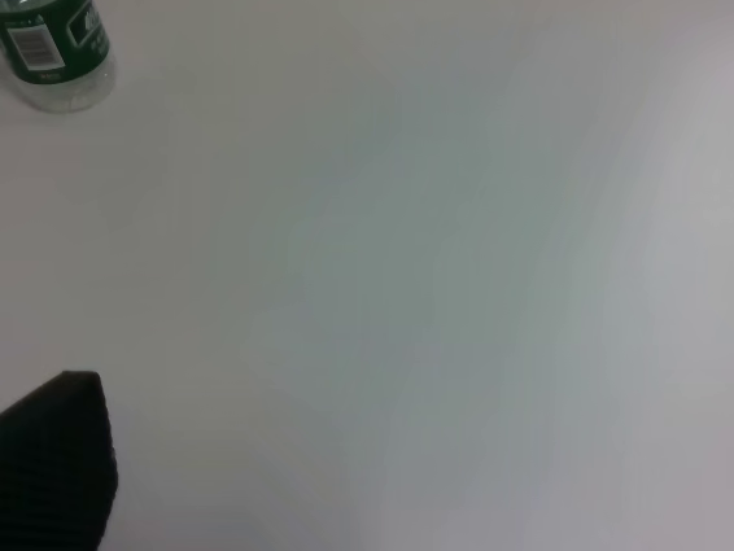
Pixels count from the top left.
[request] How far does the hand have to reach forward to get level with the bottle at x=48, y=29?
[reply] Ignoring sideways offset, the bottle at x=48, y=29 is ahead of the fingertips along the gripper's axis by 28.9 centimetres.
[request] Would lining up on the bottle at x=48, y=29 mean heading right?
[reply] Nope
